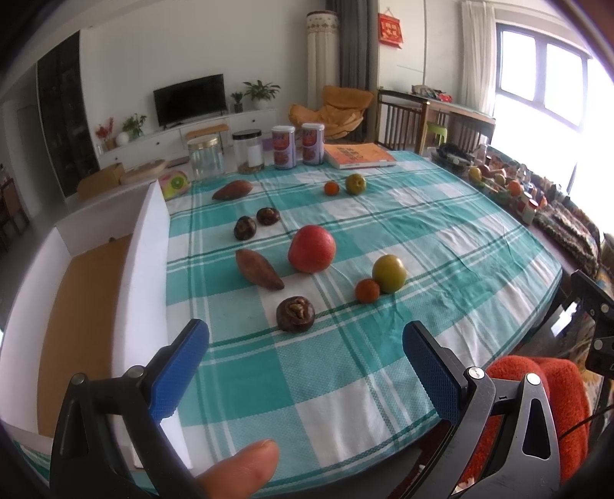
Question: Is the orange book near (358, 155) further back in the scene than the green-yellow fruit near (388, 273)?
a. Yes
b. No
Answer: a.

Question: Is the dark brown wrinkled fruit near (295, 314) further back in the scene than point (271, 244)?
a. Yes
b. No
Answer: b.

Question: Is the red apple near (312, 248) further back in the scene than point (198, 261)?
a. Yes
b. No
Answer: b.

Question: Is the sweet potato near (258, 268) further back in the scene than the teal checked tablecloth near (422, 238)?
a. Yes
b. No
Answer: b.

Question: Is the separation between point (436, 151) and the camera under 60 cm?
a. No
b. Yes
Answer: a.

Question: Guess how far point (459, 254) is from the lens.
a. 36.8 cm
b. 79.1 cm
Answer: a.

